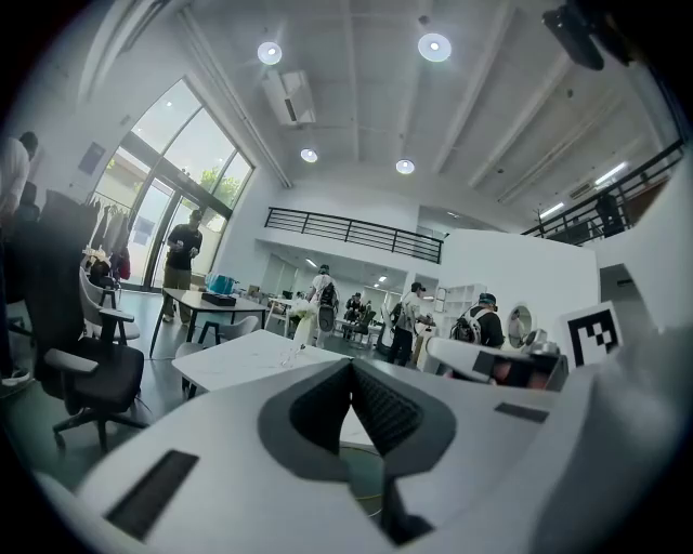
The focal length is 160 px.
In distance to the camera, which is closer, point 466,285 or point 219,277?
point 466,285

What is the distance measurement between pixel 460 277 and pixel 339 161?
5426 mm

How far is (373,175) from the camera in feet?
16.717

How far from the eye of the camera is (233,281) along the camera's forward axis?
343.6 cm

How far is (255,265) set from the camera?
534.4 centimetres

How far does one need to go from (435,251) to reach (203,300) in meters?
5.340

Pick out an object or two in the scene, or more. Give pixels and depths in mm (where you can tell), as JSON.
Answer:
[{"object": "hall", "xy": [407, 319]}, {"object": "table", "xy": [244, 364], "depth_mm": 546}]

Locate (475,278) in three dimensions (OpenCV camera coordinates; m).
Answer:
(2.517, 0.018, 2.711)

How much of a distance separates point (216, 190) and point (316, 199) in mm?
3097

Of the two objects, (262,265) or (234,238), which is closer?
(234,238)

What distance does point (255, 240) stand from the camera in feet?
16.561

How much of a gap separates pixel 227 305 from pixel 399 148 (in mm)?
5724

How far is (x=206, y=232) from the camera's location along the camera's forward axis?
136.94 inches

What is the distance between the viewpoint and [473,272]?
2.818m

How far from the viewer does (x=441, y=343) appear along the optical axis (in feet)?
0.484

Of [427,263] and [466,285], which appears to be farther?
[427,263]

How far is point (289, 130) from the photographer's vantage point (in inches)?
154.92

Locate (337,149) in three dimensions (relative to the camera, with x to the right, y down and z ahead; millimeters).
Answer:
(-316, -4308, 4674)
